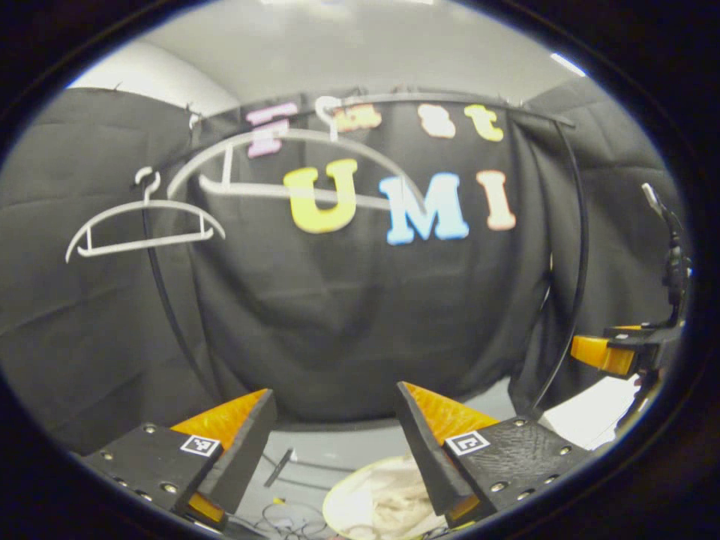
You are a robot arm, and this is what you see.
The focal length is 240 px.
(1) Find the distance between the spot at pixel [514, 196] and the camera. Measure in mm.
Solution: I'd estimate 798 mm.
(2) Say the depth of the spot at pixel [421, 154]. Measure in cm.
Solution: Approximately 80.9 cm.
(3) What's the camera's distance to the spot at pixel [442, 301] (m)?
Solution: The camera is 0.879 m from the spot at pixel [442, 301].
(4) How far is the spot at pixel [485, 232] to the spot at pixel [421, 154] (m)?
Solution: 0.420 m or so.
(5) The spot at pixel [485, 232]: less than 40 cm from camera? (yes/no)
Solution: No
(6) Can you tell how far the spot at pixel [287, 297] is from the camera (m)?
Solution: Somewhere near 0.881 m.
